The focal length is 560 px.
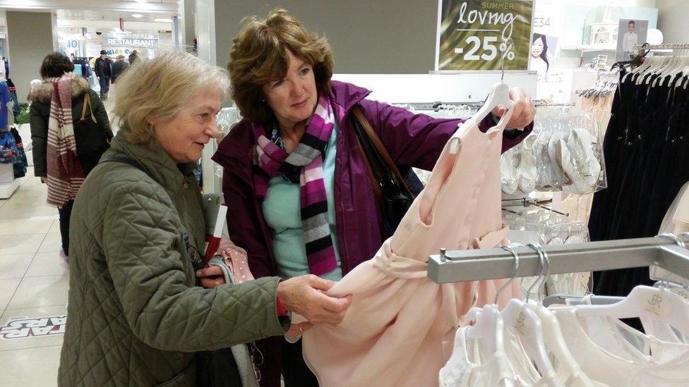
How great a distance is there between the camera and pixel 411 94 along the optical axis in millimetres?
2566

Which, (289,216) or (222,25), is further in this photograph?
(222,25)

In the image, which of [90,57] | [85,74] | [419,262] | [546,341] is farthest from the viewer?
[90,57]

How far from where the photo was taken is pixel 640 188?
2.44 meters

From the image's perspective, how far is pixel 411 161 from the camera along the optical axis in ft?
5.33

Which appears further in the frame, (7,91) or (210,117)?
(7,91)

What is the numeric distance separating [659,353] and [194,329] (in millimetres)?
865

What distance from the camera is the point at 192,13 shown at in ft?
14.3

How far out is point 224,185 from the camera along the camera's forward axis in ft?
5.44

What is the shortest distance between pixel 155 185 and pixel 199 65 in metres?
0.32

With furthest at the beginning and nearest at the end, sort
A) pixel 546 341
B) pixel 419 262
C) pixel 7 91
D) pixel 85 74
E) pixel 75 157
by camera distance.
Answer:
pixel 85 74 > pixel 7 91 > pixel 75 157 > pixel 419 262 > pixel 546 341

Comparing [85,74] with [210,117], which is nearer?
[210,117]

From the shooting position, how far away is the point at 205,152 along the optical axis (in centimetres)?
324

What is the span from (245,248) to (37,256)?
4008mm

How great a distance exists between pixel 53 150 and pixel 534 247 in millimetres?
4228

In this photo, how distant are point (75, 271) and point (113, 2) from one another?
45.0 feet

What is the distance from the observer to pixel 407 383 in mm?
1312

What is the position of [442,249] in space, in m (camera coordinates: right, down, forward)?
(0.15, 0.08, 0.82)

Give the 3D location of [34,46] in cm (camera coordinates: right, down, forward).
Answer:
(-751, -357, 1345)

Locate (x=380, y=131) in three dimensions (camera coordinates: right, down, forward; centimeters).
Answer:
(10, -18, 161)

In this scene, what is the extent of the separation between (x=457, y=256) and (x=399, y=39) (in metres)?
2.08

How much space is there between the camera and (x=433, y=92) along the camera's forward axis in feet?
8.48

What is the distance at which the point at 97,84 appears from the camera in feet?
63.0
